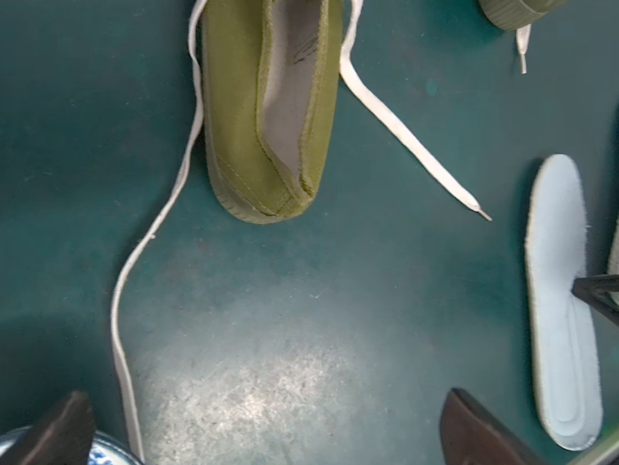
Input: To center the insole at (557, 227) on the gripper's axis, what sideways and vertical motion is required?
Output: Right 27.7 centimeters, down 9.0 centimeters
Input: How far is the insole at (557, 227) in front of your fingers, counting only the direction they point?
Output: 24.6 centimeters
